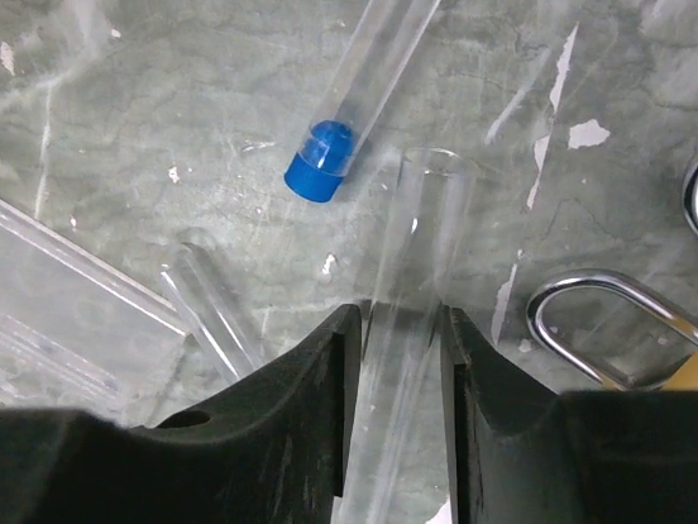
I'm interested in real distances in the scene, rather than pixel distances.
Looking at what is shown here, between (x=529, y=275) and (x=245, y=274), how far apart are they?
0.259 feet

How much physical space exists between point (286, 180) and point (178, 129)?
0.035 meters

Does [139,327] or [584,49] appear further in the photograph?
[139,327]

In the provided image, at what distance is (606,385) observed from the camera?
0.477 ft

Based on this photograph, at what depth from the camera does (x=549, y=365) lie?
149mm

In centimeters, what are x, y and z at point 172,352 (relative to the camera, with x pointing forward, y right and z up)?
(17.2, -5.2, -2.7)

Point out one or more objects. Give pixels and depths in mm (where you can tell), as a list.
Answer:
- glass tube [421,219]
- table [128,55]: 141 mm

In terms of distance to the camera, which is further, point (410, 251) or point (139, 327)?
point (139, 327)

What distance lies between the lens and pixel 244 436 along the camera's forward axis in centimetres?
6.4

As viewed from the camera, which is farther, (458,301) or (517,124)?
(458,301)

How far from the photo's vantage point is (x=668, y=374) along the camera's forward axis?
14.0 cm

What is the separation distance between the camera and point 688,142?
0.113 metres

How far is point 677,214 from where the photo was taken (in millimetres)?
121

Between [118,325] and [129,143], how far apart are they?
5.1cm

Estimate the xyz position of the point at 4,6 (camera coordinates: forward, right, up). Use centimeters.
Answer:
(14.4, -8.3, 6.2)

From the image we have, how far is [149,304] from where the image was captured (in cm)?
17.3

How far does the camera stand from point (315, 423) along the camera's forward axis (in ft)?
0.305

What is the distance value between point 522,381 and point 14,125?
14.8 centimetres
